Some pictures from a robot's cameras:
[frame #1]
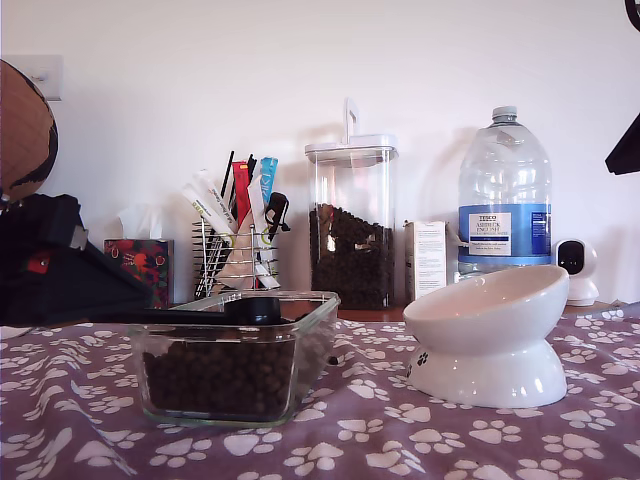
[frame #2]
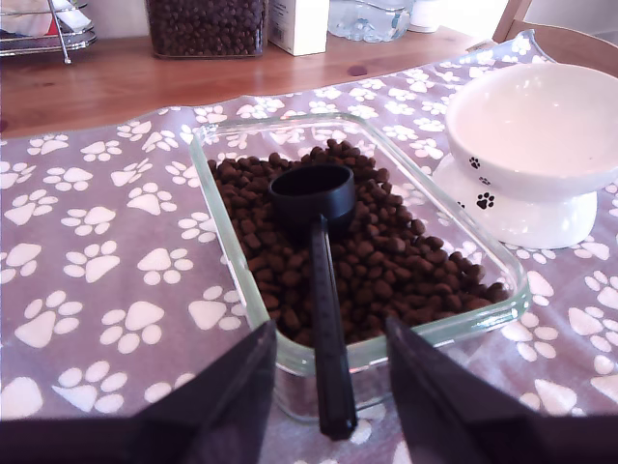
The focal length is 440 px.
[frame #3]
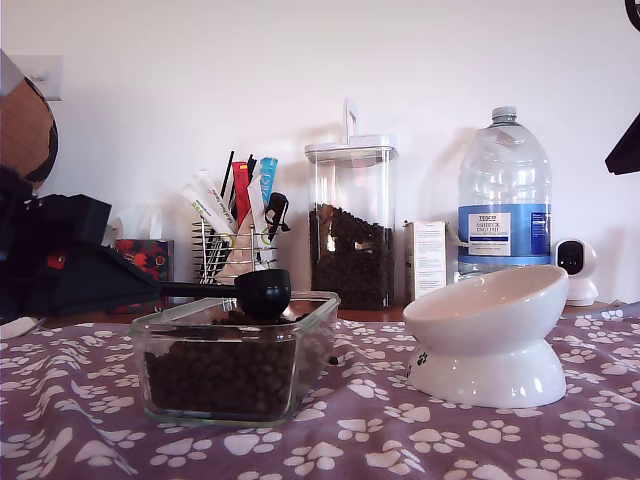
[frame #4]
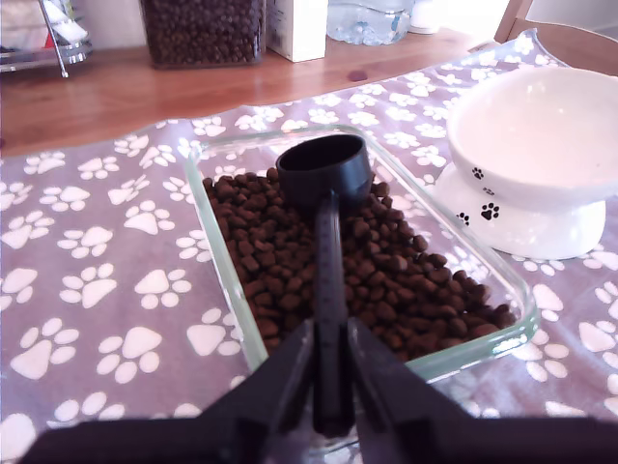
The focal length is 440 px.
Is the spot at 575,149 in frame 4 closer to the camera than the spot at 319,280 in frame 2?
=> No
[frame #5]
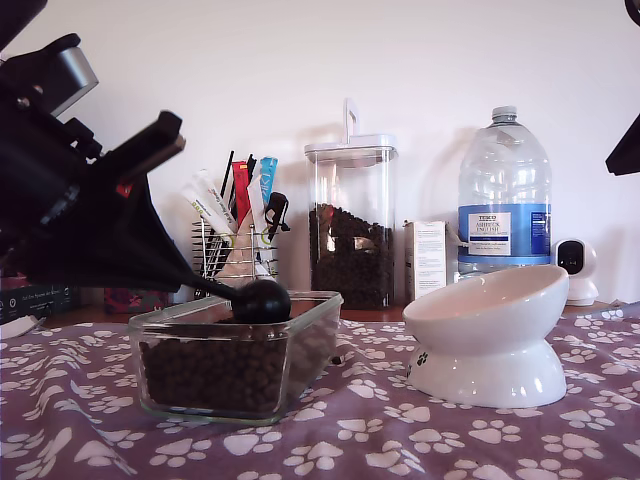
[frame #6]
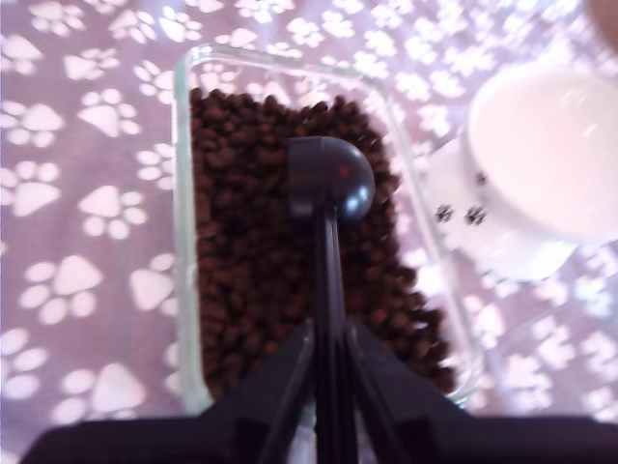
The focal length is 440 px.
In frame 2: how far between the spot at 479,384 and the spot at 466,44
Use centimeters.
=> 72.7 centimeters
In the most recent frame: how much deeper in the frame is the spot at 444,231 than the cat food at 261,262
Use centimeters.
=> 10.7 centimeters
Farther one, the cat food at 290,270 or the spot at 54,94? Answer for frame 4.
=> The spot at 54,94
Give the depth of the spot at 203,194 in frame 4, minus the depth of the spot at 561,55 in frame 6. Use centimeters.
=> -28.2 centimeters
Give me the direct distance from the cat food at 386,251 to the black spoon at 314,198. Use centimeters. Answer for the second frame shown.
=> 4.9 centimeters
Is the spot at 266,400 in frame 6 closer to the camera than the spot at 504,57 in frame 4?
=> Yes
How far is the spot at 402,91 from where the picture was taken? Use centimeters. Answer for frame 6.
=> 36.7 centimeters
